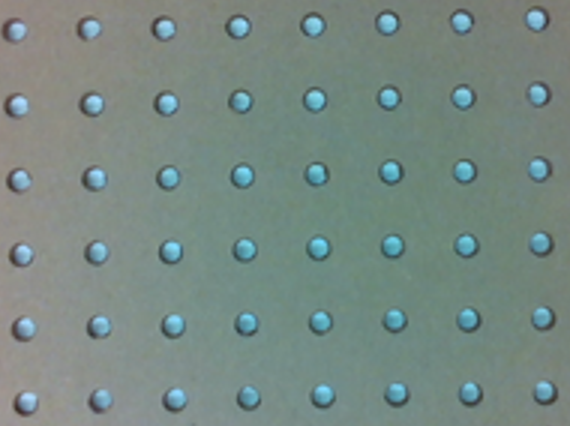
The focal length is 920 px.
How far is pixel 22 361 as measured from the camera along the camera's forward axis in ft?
1.05

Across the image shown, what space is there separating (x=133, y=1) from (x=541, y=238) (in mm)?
160

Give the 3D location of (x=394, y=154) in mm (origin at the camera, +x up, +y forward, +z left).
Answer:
(20, 312, -37)

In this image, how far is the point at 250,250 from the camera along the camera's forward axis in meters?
0.32

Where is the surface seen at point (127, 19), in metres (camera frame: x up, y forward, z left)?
(0.065, 0.320, 0.053)

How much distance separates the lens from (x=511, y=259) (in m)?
0.31

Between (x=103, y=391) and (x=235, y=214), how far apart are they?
2.97 inches

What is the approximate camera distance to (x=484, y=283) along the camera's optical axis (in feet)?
1.01

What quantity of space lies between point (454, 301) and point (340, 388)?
0.05 meters

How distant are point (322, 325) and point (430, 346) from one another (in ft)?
0.12

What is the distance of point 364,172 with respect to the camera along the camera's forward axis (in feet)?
1.03

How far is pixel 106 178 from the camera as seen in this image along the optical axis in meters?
0.32

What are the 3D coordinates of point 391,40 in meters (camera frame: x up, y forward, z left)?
(0.058, 0.313, -0.036)

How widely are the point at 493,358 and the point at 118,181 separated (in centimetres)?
14.1

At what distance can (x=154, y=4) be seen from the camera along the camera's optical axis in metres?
0.32

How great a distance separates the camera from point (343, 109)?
314 millimetres

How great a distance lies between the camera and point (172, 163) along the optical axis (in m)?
0.32

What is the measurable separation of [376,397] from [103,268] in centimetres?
10.3
